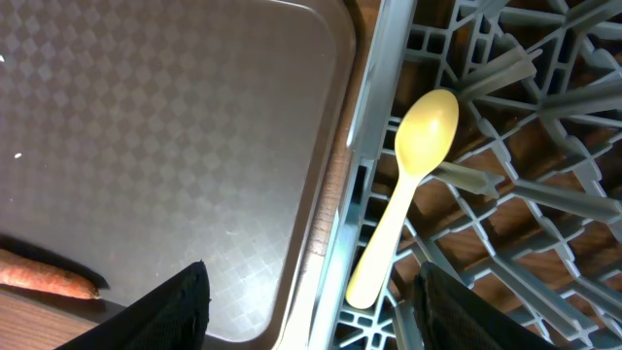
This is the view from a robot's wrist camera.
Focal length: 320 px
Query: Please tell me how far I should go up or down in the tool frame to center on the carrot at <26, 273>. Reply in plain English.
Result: You'd move 113 mm down.
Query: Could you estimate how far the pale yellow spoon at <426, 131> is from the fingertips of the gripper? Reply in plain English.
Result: 126 mm from the fingertips.
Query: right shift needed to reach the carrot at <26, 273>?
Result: No.
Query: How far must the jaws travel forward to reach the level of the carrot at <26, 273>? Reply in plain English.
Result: The carrot at <26, 273>: 129 mm.
